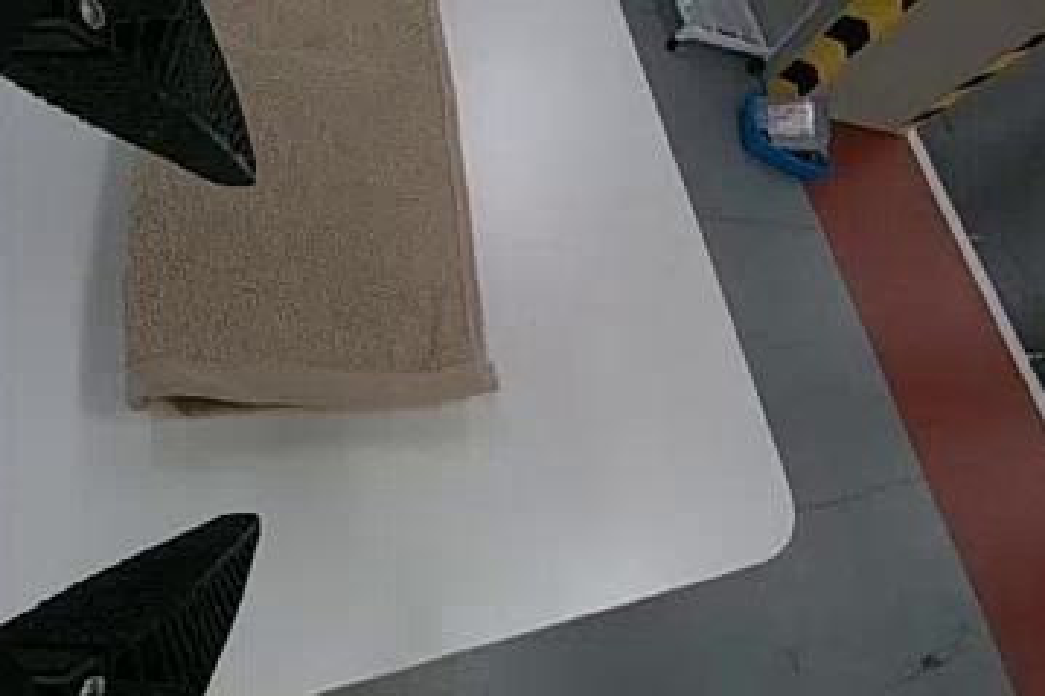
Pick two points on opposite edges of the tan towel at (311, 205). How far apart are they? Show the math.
Physical size ≈ 16.6 cm
Opposite edges: (135, 205), (464, 205)
Size in pixels = 464 - 135 = 329 px
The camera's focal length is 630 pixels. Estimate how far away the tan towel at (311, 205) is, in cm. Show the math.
Distance from the camera = focal length * physical size / size in pixels = 630 * 16.6 / 329 = 31.8 cm
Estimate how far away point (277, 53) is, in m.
0.35
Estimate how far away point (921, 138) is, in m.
2.70
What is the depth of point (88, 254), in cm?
27.2
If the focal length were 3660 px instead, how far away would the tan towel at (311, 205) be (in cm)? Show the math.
Distance from the camera = focal length * physical size / size in pixels = 3660 * 16.6 / 329 = 184.7 cm
